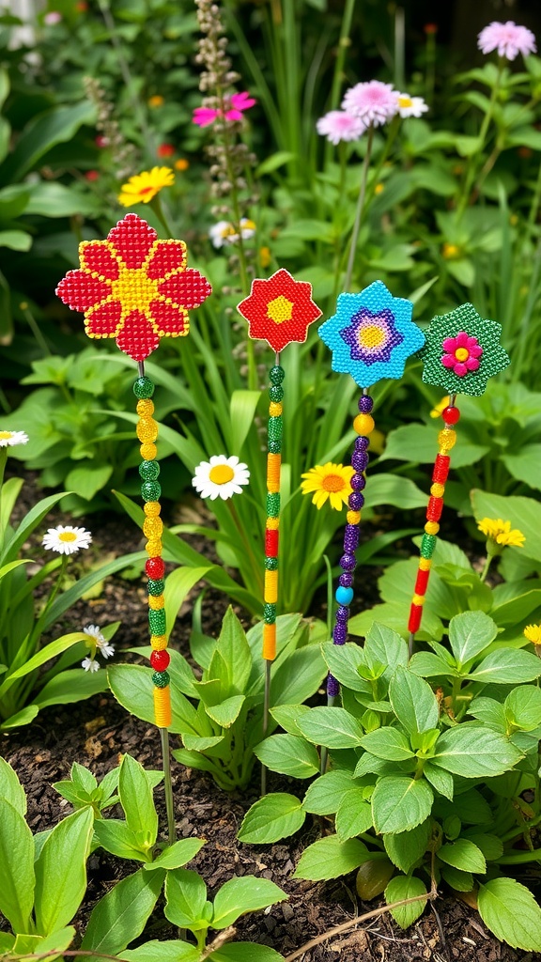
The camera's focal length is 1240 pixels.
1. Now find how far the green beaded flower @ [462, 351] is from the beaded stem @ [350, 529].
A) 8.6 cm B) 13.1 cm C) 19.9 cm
B
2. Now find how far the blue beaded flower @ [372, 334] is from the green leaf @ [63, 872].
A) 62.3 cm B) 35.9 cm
B
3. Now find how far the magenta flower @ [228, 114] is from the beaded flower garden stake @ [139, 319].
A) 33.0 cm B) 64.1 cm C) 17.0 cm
A
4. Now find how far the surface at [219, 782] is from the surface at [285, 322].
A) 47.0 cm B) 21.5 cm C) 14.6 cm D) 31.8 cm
D
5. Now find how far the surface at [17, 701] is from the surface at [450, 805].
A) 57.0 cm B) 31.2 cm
B
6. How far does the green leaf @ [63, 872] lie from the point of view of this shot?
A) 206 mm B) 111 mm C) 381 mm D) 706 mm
D
